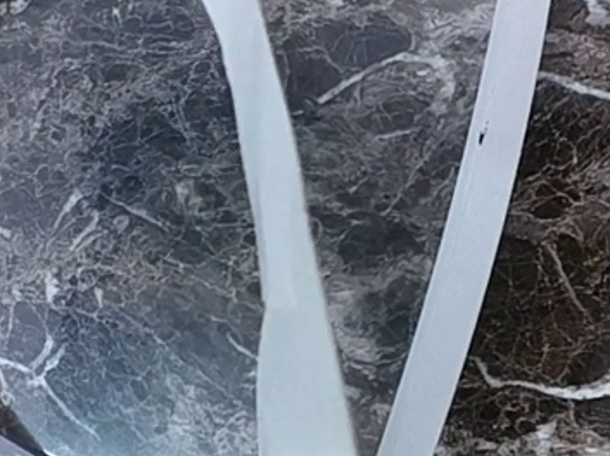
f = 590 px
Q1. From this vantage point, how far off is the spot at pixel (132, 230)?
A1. Looks like 26.4 cm.

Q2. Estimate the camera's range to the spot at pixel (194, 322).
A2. Around 25.2 cm.

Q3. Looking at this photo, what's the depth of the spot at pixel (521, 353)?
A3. Roughly 21.4 cm from the viewpoint.

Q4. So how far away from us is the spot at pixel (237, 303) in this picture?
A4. That's 24.7 cm.

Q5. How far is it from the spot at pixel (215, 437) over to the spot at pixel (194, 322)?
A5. Best guess: 5.2 cm.

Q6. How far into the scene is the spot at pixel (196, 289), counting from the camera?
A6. Maybe 25.3 cm.

